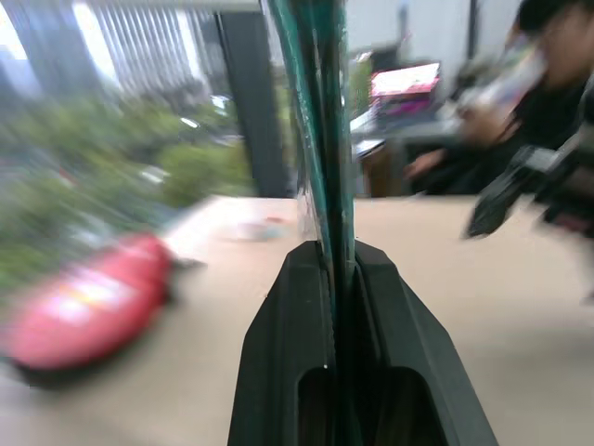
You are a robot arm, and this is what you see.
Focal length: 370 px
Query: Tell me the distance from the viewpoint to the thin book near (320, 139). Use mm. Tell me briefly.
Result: Depth: 76 mm.
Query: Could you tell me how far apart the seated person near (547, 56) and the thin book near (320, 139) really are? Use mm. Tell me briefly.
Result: Estimated: 1077 mm.
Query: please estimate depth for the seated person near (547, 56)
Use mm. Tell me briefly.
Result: About 877 mm from the camera.
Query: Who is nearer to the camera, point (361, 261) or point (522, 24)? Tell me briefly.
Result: Should be point (361, 261).
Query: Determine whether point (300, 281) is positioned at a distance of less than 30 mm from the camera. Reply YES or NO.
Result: NO.
